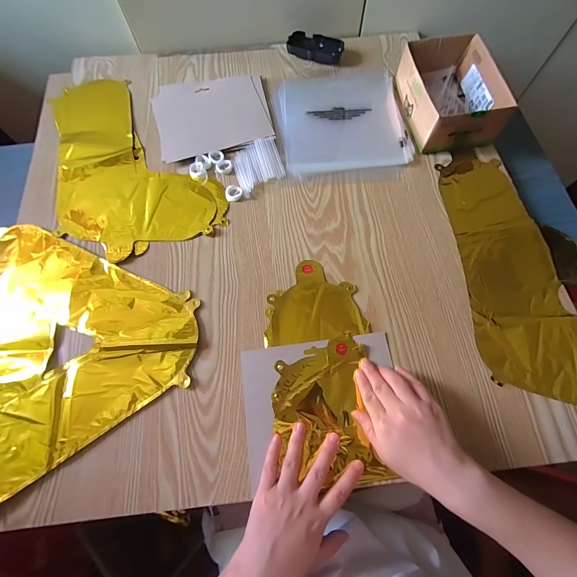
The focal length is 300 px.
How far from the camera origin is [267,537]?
291 millimetres

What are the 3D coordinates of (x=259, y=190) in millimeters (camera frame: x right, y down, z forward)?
(-49, -162, 491)

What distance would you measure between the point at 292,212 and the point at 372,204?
0.13 metres

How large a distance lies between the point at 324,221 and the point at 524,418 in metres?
0.36

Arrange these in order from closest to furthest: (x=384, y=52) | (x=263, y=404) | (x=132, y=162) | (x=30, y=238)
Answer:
(x=263, y=404) < (x=30, y=238) < (x=132, y=162) < (x=384, y=52)

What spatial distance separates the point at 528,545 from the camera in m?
0.27

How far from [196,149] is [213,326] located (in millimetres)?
323

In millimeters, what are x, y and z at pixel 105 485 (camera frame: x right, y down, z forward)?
(-211, 228, 338)

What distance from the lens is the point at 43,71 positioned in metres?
0.77

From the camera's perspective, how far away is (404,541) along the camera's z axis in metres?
0.38

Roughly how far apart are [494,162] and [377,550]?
1.965ft

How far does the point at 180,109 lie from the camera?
55.8cm

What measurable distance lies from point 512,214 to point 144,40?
0.77m

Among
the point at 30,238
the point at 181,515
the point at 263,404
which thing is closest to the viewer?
the point at 263,404

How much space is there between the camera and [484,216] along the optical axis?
1.518 feet

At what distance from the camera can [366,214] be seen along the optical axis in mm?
471

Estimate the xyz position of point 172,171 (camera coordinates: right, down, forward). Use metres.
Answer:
(-0.201, -0.202, 0.516)

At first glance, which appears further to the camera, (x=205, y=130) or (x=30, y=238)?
(x=205, y=130)

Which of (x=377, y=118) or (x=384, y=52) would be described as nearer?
(x=377, y=118)

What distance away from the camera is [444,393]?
0.37 m

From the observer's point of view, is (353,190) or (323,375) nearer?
(323,375)

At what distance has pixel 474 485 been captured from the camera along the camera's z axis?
276 mm

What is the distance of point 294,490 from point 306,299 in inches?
8.91
